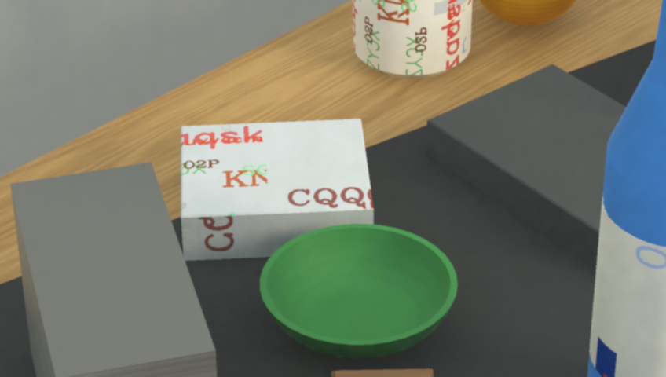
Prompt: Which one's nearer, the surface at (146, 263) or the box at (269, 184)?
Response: That's the surface at (146, 263).

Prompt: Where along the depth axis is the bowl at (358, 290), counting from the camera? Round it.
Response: Looks like 35 inches.

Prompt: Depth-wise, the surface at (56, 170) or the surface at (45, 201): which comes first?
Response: Going with the surface at (45, 201).

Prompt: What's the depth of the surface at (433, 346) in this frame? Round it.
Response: It's 34 inches away.

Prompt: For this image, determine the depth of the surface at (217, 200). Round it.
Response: Roughly 36 inches from the viewpoint.

